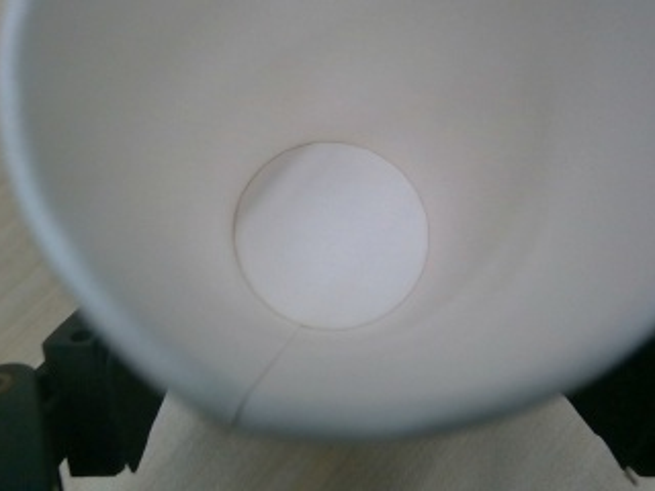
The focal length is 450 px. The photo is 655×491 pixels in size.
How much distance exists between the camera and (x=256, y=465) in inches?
4.89

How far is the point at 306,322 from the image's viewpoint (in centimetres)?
13.1

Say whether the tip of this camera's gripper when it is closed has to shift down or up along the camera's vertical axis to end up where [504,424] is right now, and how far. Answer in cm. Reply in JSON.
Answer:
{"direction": "down", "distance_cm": 4.5}

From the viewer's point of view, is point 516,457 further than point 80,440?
Yes

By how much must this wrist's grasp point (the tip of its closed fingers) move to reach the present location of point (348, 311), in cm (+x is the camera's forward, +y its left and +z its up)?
(1.9, -0.1, -1.2)

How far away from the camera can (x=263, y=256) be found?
0.135 metres

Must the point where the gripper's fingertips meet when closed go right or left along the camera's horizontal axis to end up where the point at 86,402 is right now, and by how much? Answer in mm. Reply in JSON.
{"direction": "left", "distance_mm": 41}

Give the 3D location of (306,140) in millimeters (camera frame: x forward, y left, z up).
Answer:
(136, 7, 32)

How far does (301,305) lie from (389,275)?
0.093 feet

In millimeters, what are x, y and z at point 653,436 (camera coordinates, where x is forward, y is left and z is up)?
(70, -50, -30)

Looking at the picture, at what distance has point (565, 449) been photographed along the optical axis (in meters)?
0.132

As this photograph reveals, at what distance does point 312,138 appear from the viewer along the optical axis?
0.136 metres

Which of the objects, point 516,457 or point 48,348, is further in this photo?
point 516,457

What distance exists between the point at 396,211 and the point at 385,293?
26mm

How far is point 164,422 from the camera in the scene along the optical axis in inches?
4.90

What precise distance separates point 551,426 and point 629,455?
0.066 m

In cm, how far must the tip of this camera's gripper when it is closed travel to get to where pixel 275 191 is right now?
4.0

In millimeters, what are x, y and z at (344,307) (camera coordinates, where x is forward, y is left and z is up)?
(133, -5, -19)

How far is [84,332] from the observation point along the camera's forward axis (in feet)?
0.217

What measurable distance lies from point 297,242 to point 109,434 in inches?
3.16

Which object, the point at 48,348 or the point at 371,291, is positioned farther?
the point at 371,291

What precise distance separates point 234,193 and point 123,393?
0.206 ft

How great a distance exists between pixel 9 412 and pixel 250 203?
0.091 meters

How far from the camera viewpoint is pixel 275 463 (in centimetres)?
12.5

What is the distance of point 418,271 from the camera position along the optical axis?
5.35 inches
